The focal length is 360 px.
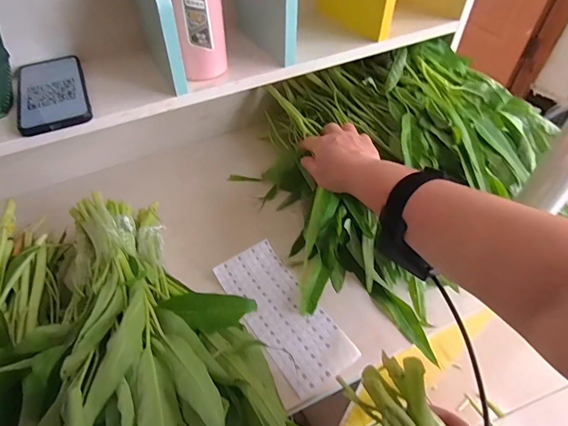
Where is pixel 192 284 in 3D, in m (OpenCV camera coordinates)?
(-0.120, 0.094, 0.466)

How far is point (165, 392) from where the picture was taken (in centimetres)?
28.7

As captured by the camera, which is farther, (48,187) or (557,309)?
(48,187)

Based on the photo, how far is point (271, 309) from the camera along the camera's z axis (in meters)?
0.45

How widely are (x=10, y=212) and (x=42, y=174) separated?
162mm

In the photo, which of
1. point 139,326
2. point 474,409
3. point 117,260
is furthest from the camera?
point 474,409

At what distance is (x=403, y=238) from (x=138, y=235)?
33.3cm

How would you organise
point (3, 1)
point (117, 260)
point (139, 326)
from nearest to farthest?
point (139, 326) < point (117, 260) < point (3, 1)

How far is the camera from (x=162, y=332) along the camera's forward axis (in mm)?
335

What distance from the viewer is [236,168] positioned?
0.63 m

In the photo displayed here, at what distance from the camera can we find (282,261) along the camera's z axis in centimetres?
50.0

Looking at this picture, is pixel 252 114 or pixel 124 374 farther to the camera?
pixel 252 114

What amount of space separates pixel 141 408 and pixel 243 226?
12.49 inches

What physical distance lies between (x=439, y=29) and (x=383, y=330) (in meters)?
0.46

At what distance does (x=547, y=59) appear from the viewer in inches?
78.79

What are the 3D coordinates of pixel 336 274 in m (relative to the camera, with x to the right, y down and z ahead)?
(0.068, 0.081, 0.490)

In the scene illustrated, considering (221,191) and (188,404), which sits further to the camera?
(221,191)

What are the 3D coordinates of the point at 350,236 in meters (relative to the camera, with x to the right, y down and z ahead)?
(0.088, 0.032, 0.506)

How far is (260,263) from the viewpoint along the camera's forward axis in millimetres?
493

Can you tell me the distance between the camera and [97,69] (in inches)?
19.87

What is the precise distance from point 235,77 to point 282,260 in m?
0.25

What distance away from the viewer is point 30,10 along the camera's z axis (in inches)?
17.46

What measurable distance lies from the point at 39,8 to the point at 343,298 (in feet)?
1.79
